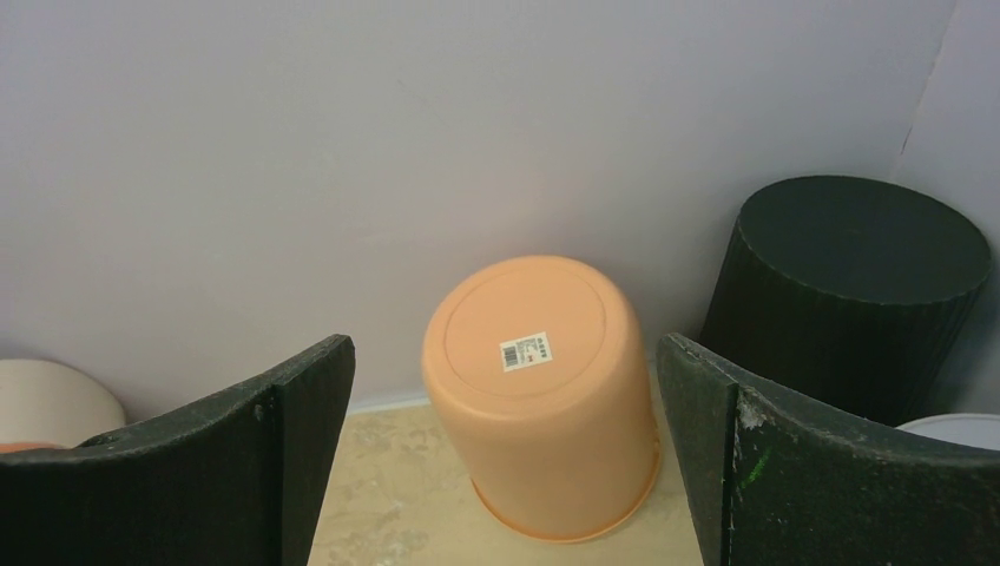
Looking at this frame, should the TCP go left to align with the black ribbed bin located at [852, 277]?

Nope

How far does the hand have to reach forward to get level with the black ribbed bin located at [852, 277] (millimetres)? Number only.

166

